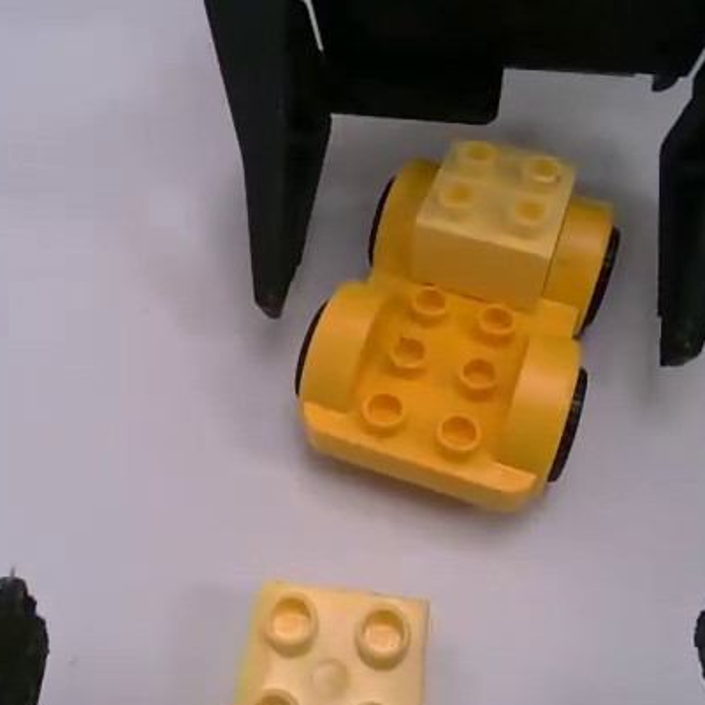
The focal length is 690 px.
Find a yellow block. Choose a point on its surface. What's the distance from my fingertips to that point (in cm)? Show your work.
Where the fingertips would meet: at (365, 621), depth ≈ 9.5 cm
Yellow block: at (333, 674), depth ≈ 11.7 cm
Forward = object depth - fingertip depth = 11.7 - 9.5 = 2.2 cm
Right of the fingertips ≈ -0.5 cm
Down from the fingertips ≈ 1.7 cm
Total distance = √(forward² + right² + down²) = √(2.2² + (-0.5)² + 1.7²) = 2.8 cm
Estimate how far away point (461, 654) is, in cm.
13.9
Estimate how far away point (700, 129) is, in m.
0.158
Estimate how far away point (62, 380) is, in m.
0.177
